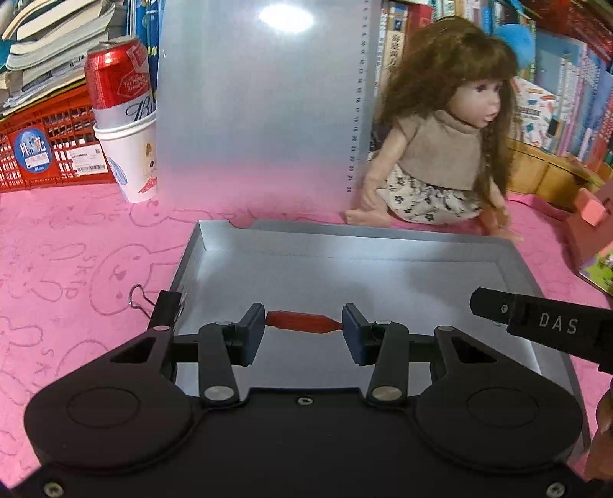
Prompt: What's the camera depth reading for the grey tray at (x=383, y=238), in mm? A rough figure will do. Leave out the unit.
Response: 234

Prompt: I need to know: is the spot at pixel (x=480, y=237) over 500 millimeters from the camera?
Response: no

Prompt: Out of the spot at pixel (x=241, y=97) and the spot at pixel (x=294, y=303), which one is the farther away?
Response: spot at pixel (x=241, y=97)

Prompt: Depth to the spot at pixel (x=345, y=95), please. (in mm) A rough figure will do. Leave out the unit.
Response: 253

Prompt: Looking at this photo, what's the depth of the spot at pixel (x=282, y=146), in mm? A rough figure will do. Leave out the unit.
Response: 275

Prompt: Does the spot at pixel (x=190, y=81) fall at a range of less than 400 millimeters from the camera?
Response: yes

